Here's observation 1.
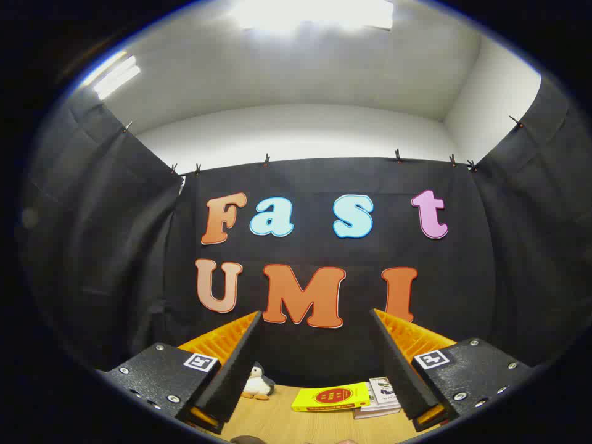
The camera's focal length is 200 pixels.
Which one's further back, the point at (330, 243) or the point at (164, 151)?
point at (164, 151)

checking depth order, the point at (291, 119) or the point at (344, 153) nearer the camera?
point at (344, 153)

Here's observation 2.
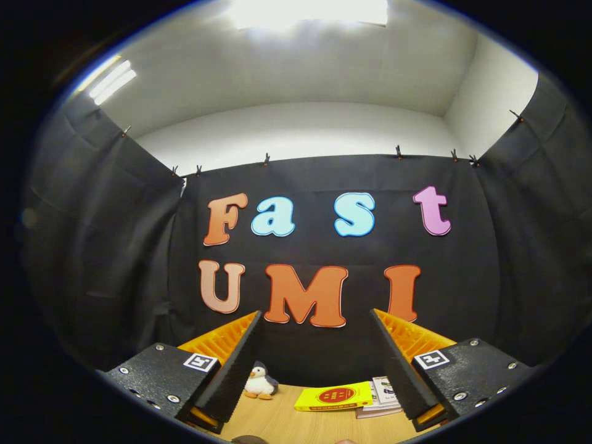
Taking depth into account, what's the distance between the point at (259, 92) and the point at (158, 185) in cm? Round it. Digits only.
187

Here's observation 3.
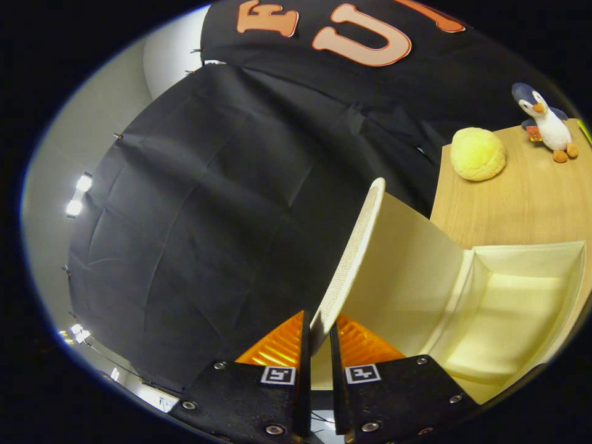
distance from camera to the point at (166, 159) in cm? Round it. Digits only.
70

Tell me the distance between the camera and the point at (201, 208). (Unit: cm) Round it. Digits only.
73

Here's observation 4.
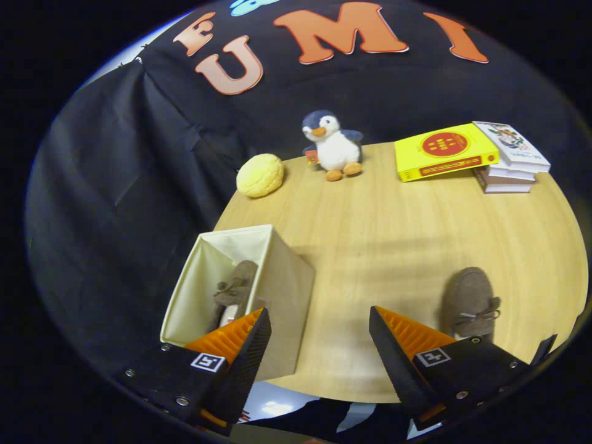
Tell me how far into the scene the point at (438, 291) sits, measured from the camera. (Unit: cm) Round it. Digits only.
25

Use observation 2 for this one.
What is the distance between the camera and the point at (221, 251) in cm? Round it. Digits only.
108

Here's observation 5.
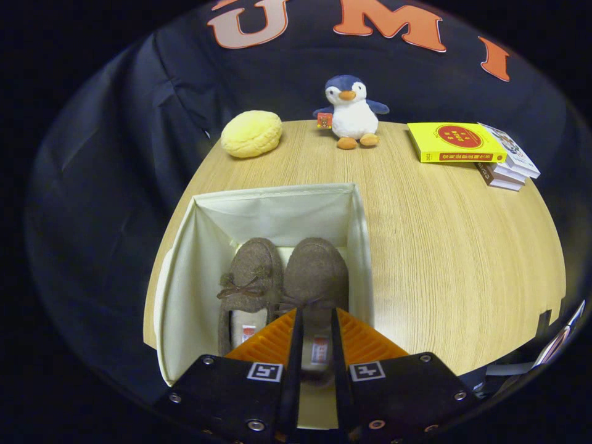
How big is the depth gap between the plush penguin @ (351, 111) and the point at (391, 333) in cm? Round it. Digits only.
17

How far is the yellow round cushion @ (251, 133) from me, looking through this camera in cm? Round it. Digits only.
43

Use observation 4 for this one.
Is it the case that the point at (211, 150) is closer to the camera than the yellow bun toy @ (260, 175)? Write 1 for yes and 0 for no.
0

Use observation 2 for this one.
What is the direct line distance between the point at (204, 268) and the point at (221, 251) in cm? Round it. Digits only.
16

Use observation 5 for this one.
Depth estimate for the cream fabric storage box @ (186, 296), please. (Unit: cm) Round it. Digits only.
20

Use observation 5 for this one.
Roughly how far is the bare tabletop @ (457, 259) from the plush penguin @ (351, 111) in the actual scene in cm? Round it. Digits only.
44

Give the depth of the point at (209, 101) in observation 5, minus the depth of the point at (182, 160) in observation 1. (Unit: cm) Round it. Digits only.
-140

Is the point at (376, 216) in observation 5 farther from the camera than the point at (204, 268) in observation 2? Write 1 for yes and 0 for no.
0

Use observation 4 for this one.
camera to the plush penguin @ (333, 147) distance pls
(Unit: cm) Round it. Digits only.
51

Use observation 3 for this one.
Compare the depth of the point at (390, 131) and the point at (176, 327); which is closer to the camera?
point at (176, 327)

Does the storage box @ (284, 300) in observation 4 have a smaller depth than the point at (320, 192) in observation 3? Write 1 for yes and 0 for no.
1

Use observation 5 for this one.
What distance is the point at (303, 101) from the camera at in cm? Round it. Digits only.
63

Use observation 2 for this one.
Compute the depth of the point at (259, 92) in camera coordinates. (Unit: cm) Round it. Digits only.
207

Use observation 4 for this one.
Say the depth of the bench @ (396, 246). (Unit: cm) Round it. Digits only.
35

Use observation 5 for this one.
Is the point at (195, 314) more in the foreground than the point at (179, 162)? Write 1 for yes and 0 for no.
1

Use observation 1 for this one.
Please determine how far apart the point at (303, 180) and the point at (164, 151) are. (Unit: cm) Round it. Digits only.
240

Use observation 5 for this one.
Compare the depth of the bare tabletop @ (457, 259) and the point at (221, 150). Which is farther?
point at (221, 150)

